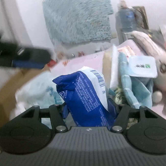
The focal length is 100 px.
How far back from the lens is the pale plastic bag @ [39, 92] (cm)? Approximately 23.9 cm
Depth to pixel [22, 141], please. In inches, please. Approximately 1.6 in
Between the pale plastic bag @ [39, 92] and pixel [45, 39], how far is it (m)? Approximately 1.766 m
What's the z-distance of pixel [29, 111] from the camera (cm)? Approximately 7.8 cm
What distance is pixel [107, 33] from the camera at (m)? Approximately 1.469 m
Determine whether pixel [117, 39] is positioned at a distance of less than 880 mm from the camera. No
